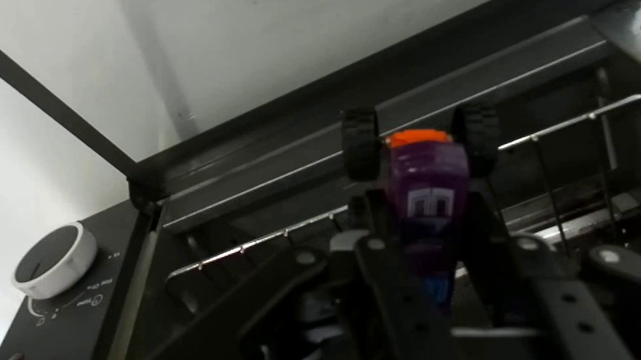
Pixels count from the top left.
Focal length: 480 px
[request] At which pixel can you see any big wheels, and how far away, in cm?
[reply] <360, 145>, 16 cm
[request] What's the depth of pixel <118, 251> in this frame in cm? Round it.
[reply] Around 27 cm
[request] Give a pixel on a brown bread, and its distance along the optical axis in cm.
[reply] Not found
